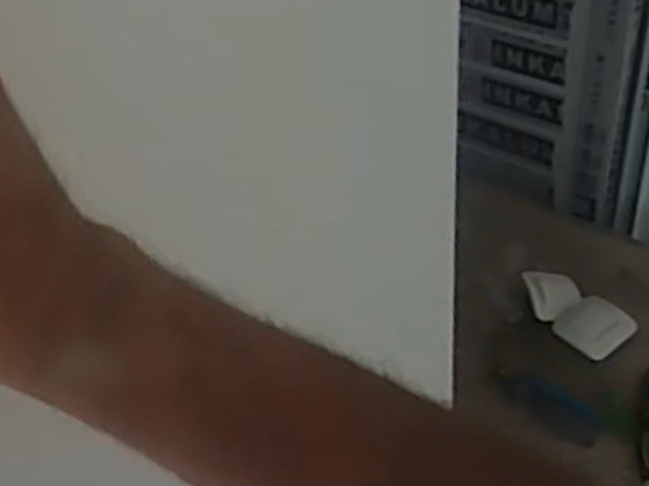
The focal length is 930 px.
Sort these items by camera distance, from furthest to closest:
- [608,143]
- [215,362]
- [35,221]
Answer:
1. [608,143]
2. [215,362]
3. [35,221]

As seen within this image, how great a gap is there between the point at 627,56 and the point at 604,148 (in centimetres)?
13.3

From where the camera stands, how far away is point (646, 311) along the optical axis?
3.808 ft

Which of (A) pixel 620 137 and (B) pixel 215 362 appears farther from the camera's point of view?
(A) pixel 620 137

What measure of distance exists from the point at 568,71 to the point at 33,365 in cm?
119.4

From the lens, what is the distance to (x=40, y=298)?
9.44 inches

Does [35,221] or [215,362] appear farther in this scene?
[215,362]

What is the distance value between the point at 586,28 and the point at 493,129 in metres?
0.256

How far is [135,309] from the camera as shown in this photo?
0.256 meters

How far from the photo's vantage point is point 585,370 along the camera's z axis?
1094 millimetres

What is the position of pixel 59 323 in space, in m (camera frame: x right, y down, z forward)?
(-0.069, 0.021, 0.243)

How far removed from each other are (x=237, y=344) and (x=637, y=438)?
867 mm

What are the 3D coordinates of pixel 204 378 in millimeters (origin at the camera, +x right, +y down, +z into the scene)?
(-35, 40, 269)

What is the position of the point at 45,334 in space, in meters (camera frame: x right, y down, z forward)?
(-0.072, 0.024, 0.242)

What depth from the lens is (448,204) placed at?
706mm

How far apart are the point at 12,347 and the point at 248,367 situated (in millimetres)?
70

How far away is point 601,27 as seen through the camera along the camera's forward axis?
124.5cm

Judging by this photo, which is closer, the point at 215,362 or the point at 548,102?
the point at 215,362

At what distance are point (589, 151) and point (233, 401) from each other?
116.6 cm

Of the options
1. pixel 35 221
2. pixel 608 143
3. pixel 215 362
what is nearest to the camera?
pixel 35 221

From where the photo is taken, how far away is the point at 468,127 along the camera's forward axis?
1.508m

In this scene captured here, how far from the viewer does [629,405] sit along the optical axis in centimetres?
105.3

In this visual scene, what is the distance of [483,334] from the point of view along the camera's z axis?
1130 millimetres
